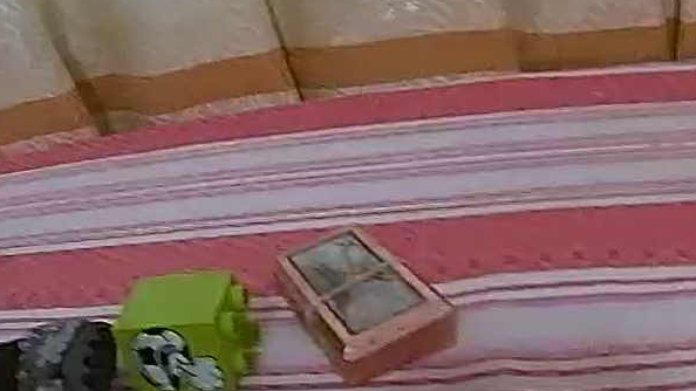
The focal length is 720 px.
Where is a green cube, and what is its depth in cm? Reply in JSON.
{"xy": [183, 327], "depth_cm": 23.0}
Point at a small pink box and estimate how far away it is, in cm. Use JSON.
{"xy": [373, 316], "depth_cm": 23.9}
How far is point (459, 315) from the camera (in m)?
0.257
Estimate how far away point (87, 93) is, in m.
0.498
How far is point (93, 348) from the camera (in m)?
0.241
